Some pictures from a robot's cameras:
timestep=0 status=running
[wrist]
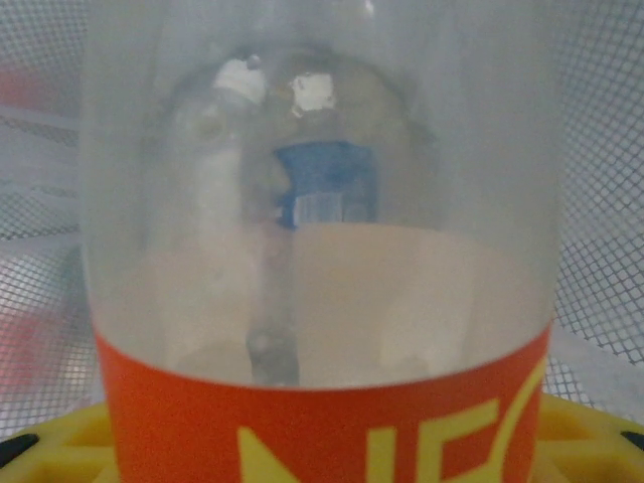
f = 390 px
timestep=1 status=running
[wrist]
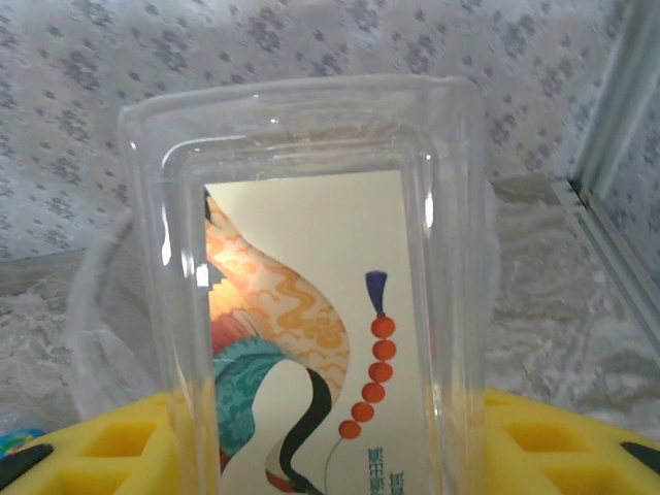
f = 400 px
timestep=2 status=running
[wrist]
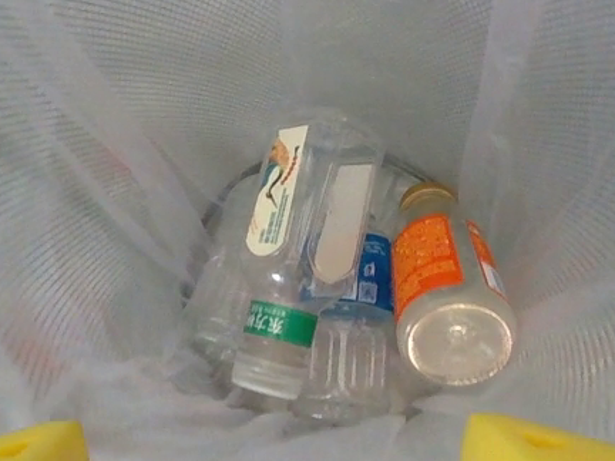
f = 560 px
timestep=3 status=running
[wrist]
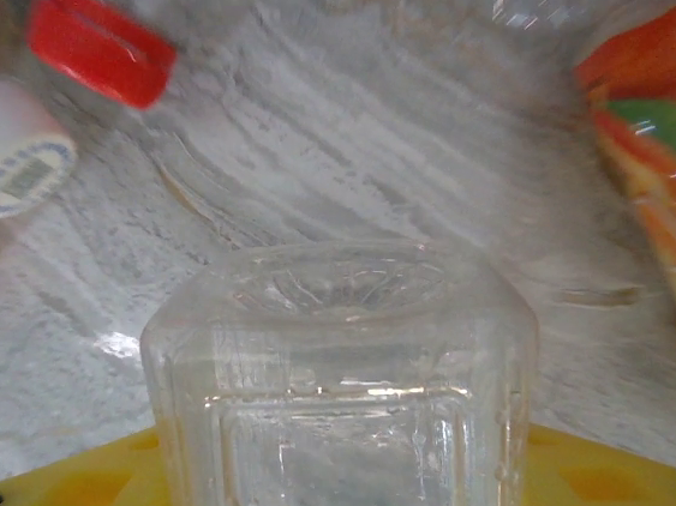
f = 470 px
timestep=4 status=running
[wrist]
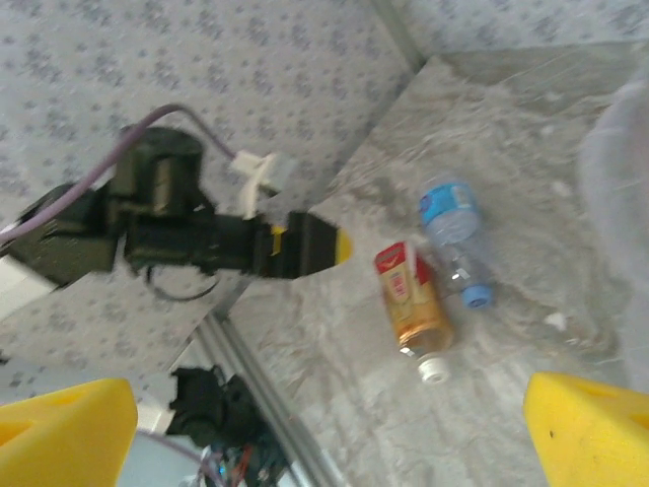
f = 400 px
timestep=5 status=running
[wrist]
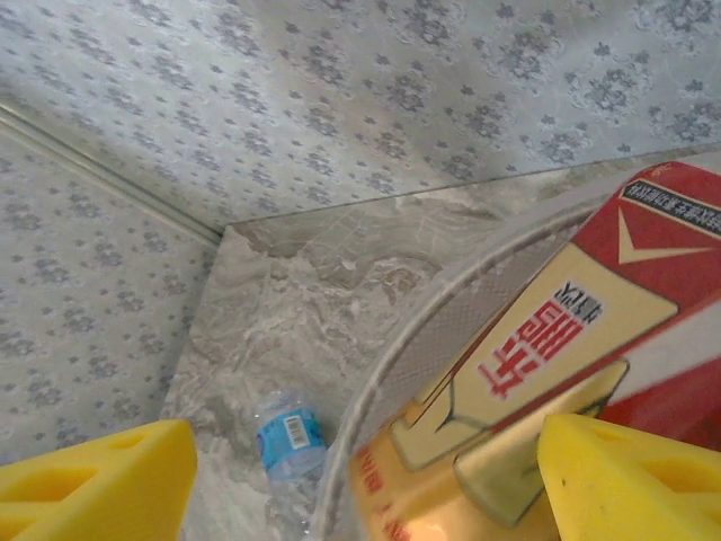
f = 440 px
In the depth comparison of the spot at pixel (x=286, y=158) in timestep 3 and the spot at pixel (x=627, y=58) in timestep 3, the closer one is the spot at pixel (x=627, y=58) in timestep 3.
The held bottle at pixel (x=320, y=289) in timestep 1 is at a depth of 2.7 inches.
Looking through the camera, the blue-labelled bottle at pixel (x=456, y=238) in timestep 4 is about 20.0 inches away.
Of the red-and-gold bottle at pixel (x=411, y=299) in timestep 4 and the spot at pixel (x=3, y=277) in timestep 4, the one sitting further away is the red-and-gold bottle at pixel (x=411, y=299) in timestep 4.
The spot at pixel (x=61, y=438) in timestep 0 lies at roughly 2.5 inches from the camera.
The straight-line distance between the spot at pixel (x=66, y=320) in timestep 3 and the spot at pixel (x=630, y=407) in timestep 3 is 7.4 inches.
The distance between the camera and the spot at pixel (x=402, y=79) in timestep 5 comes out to 16.7 inches.
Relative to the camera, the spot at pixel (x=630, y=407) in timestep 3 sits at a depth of 5.8 inches.
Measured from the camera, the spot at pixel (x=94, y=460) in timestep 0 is 2.3 inches away.
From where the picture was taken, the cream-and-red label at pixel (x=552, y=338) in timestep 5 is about 4.6 inches away.
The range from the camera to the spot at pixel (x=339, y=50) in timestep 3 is 5.5 inches.
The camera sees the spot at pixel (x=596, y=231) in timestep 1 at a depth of 22.3 inches.
